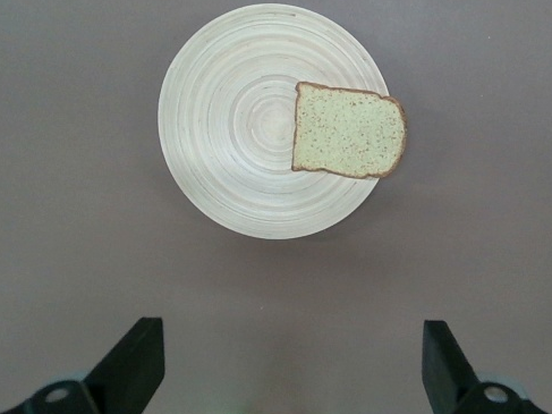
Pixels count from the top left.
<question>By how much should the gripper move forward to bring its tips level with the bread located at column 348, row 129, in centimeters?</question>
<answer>Approx. 39.1 cm</answer>
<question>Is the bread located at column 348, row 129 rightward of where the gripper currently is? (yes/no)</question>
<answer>Yes</answer>
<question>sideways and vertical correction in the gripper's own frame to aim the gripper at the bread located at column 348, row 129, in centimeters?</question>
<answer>Right by 4.1 cm, up by 6.9 cm</answer>
